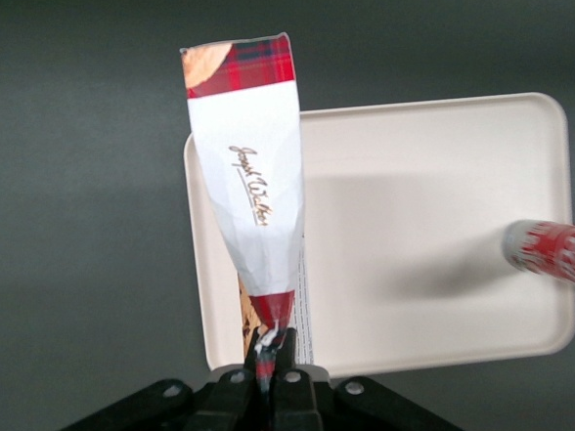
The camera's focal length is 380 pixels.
Q: Can you tell how far pixel (318, 114) is from the camera?
A: 53.6cm B: 25.9cm C: 37.3cm D: 18.0cm
A: C
Q: Hey, which is nearer the camera, pixel (23, 105) or the red cookie box at pixel (255, 217)?
A: pixel (23, 105) B: the red cookie box at pixel (255, 217)
A: B
Q: Taking pixel (333, 398) as the reference, how far behind it is pixel (79, 108) in depth?
A: 26.9cm B: 15.6cm
A: A
Q: Camera distance of pixel (411, 109)?
A: 23.7cm B: 15.1cm C: 37.3cm D: 58.8cm
A: C
Q: Tell me the distance from the viewpoint to pixel (185, 194).
A: 38.1cm B: 11.4cm C: 20.8cm D: 6.2cm
A: A
